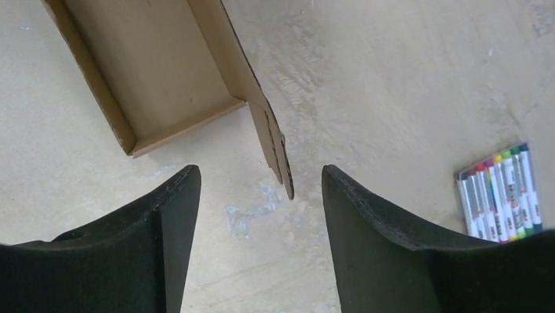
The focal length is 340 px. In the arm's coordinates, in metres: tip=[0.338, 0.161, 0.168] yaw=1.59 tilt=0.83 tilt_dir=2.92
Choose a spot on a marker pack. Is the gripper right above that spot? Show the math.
Marker pack: pixel (500, 192)
Going straight down, the gripper lands at: (218, 136)
Offset right in the picture ≈ 0.309 m
Offset up in the picture ≈ -0.070 m
Picture right, in the arm's axes = (cos(yaw), sin(yaw)) = (cos(1.59), sin(1.59)) = (-0.019, 1.000)
Picture up, in the arm's axes = (-sin(yaw), cos(yaw)) = (-1.000, -0.019)
Move = offset right * picture right + offset up * picture up = 0.309 * (-0.019, 1.000) + (-0.070) * (-1.000, -0.019) = (0.064, 0.310) m
Goal = tip + move = (0.338, 0.161) + (0.064, 0.310) = (0.402, 0.471) m
Length of the move = sqrt(0.064^2 + 0.310^2) = 0.317 m
Lined up (within 0.02 m)? 0.317 >= 0.02, so no
